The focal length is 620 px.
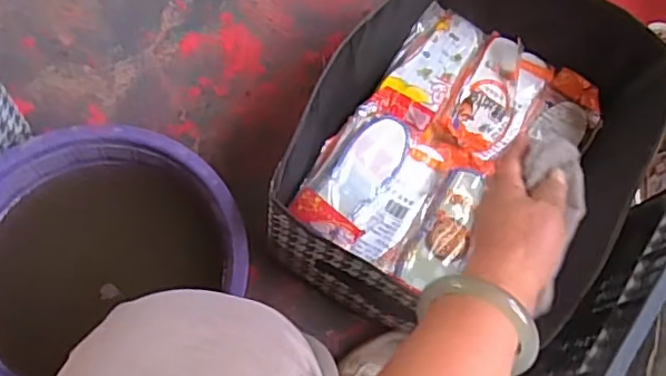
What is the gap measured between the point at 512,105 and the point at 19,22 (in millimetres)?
643

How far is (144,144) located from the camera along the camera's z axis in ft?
2.220

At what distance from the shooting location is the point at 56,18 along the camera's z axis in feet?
2.711

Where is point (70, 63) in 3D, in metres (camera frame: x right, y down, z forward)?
(-0.331, -0.158, 0.810)

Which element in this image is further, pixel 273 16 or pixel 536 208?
pixel 273 16

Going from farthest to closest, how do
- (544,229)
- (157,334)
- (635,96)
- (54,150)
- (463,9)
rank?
(463,9), (635,96), (54,150), (544,229), (157,334)

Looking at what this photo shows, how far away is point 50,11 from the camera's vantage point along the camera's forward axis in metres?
0.830

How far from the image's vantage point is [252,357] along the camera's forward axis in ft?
0.906

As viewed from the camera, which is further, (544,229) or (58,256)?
(58,256)

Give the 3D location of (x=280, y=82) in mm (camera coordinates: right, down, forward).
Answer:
(-71, -143, 843)

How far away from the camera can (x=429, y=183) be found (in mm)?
740

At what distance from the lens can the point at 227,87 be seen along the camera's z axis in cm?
82.6

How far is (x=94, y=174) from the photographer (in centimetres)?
69.3

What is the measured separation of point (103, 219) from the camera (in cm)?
70.2

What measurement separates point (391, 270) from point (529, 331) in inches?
13.43

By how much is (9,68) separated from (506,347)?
2.337ft

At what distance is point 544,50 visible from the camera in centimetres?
83.0

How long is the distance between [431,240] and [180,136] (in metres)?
0.342

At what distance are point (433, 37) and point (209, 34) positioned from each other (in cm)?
30.5

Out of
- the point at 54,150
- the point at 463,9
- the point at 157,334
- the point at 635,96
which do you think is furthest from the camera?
the point at 463,9

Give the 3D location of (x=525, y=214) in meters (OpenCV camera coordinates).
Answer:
(0.121, 0.017, 0.383)

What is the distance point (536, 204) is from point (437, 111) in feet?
1.329

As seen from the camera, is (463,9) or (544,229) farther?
(463,9)
